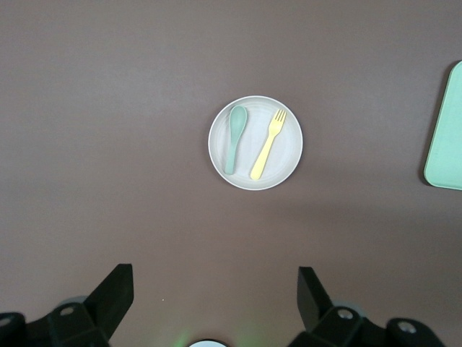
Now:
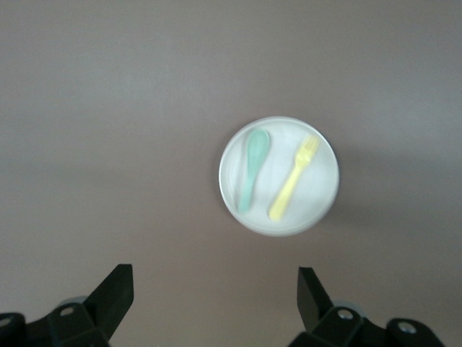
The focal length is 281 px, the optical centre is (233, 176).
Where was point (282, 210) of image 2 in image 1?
[260, 171]
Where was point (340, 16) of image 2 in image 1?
[297, 16]
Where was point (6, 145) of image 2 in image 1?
[37, 128]
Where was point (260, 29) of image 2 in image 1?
[236, 28]
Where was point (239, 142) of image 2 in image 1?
[223, 117]
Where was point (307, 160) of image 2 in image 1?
[278, 129]
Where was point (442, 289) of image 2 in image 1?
[392, 231]
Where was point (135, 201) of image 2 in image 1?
[142, 169]
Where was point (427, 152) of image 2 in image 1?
[372, 119]
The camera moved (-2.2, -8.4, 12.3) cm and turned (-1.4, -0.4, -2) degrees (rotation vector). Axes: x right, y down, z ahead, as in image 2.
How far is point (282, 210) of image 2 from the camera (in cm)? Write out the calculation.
In image 1: (260, 171)
Lens distortion: small
With the camera's turn undone = (260, 171) rotated by (1.4, 0.4, 2) degrees = (262, 165)
Parallax in y = 165 − 210 = -45 px
Pixels from centre = 165 − 176 = -11 px
Depth = (focal length × move down − pixels from centre × move ahead) / parallax = (281 × (-8.4) − (-11) × 12.3) / (-45) = (-2360.4 − (-135.3)) / (-45) = -2225.1 / (-45) = 49.4 cm
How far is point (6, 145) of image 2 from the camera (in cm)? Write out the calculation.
In image 1: (37, 128)
Lens distortion: small
With the camera's turn undone = (37, 128) rotated by (1.4, 0.4, 2) degrees = (41, 114)
Parallax in x = 41 − 6 = 35 px
Pixels from centre = 41 − 233 = -192 px
Depth = (focal length × move right − pixels from centre × move ahead) / parallax = (281 × (-2.2) − (-192) × 12.3) / 35 = (-618.2 − (-2361.6)) / 35 = 1743.4 / 35 = 49.8 cm
